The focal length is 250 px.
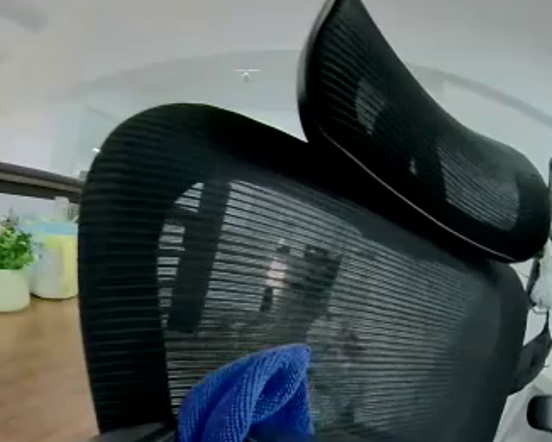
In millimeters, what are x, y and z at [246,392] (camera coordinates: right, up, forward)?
(-8, -59, 76)

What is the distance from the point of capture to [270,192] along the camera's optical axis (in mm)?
142

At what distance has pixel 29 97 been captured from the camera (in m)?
2.354

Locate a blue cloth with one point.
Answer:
(236, 408)

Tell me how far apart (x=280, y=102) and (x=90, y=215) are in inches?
147.26

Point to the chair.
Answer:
[358, 314]

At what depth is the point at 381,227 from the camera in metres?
0.182

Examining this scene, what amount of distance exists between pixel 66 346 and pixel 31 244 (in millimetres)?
199

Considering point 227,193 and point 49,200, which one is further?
point 49,200

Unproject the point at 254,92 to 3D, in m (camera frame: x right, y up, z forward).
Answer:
(-0.216, 1.733, 3.500)

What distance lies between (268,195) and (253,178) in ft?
0.039

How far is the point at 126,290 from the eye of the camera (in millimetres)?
93

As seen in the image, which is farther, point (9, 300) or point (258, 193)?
point (9, 300)

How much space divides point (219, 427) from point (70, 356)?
1.031ft

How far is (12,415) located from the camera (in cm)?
10.1

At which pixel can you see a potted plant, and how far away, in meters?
[5,263], 0.275 meters

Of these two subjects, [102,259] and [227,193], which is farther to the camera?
[227,193]

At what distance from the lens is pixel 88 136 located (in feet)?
9.446

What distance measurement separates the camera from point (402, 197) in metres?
0.190

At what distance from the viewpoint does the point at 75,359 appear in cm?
22.7
